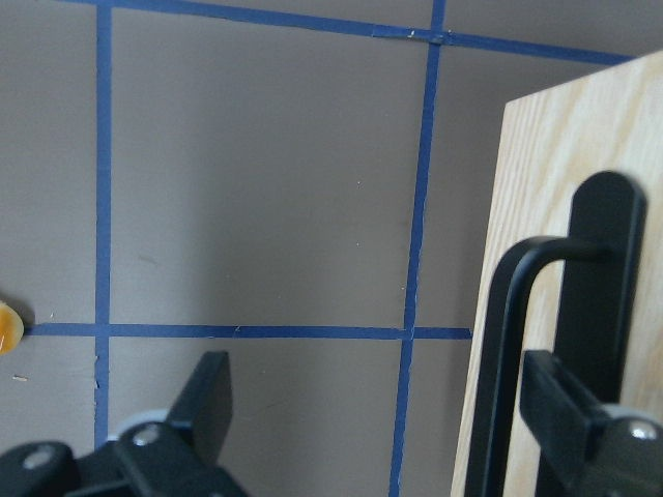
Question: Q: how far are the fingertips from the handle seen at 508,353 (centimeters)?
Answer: The fingertips are 4.2 centimeters from the handle seen at 508,353.

